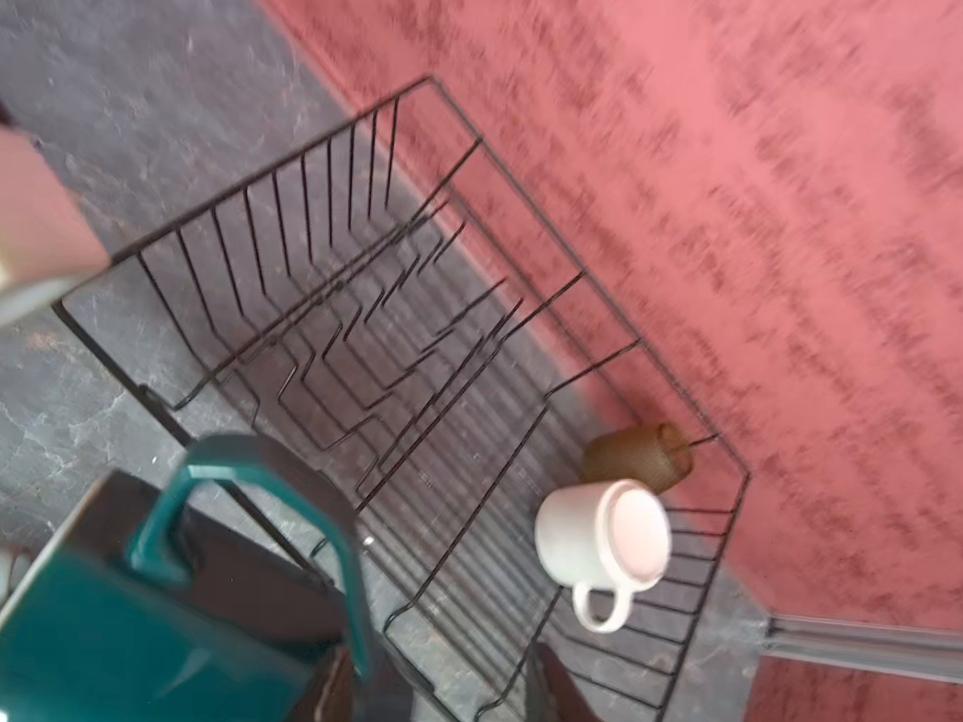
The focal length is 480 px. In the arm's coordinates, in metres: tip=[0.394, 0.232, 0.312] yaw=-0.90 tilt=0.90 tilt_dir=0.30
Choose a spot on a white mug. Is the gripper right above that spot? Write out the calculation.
White mug: pixel (606, 535)
Spot straight below the gripper: (363, 654)
Offset right in the picture: about 0.244 m
Offset up in the picture: about 0.054 m
Picture right, in the arm's axes = (cos(yaw), sin(yaw)) = (cos(-0.90), sin(-0.90)) = (0.622, -0.783)
Picture up, in the arm's axes = (-sin(yaw), cos(yaw)) = (0.783, 0.622)
Move = offset right * picture right + offset up * picture up = 0.244 * (0.622, -0.783) + 0.054 * (0.783, 0.622) = (0.194, -0.157) m
New position = tip + move = (0.394, 0.232) + (0.194, -0.157) = (0.588, 0.075) m
Distance to move = sqrt(0.194^2 + (-0.157)^2) = 0.250 m
Lined up (within 0.02 m)? 0.250 >= 0.02, so no
